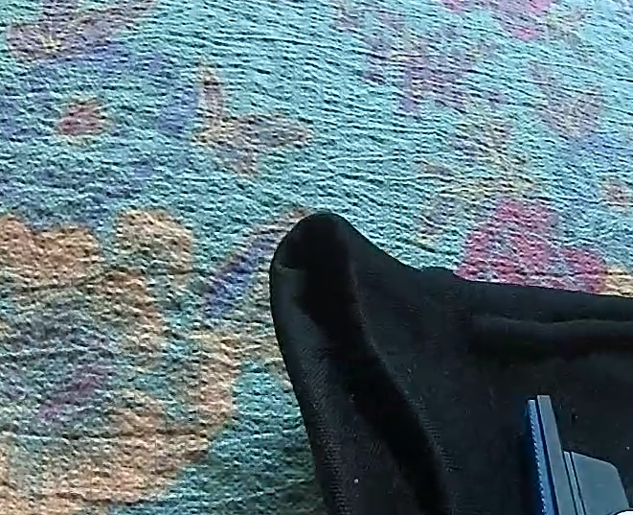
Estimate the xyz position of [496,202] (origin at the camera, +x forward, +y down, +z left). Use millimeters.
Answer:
(173, -17, -54)

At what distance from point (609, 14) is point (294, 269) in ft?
0.764

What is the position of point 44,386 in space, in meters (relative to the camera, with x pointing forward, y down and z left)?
(0.118, 0.026, 0.061)

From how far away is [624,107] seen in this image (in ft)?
0.724

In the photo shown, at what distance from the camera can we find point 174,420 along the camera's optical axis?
124mm

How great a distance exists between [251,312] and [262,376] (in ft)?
0.051

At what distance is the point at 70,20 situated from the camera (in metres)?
0.158

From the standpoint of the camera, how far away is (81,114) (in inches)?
5.79

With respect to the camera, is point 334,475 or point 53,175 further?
point 53,175

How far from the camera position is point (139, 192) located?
14.3 centimetres

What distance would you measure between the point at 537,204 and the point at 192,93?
11.1 centimetres

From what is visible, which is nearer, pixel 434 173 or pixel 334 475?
pixel 334 475

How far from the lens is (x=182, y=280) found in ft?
0.453

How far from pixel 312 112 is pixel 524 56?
0.329 feet

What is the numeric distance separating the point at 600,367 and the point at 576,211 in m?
0.062

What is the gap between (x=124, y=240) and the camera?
0.137 meters

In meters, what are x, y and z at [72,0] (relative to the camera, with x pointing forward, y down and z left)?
(0.161, -0.077, 0.080)

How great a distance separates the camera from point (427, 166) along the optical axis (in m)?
0.173

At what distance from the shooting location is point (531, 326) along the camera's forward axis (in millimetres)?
139
